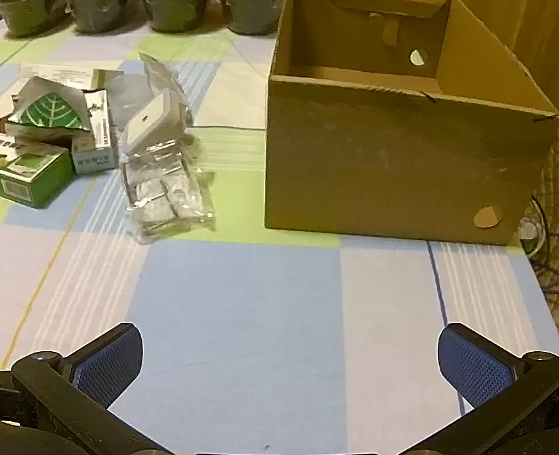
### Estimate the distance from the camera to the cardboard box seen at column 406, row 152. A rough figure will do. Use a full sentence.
The z-distance from the camera to the cardboard box seen at column 406, row 152 is 319 millimeters.

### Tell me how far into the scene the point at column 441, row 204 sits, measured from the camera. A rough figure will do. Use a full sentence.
The distance from the camera to the point at column 441, row 204 is 347 millimeters.

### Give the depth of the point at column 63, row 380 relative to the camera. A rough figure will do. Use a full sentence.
The point at column 63, row 380 sits 78 millimeters from the camera.

